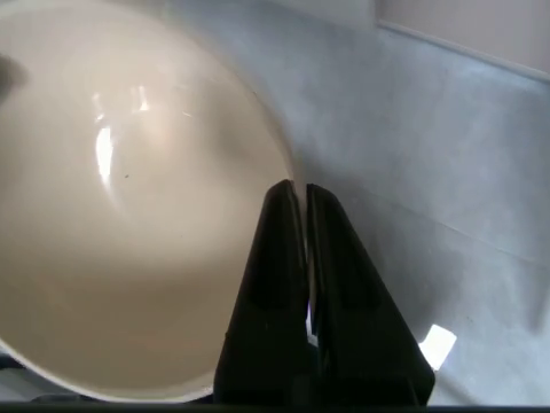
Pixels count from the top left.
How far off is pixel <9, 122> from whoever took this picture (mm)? Approximately 144 mm
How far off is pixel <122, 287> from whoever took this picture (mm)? Approximately 165 mm
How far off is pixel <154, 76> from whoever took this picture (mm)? Approximately 145 mm
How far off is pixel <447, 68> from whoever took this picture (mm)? Approximately 628 mm
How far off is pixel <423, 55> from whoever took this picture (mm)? Approximately 636 mm
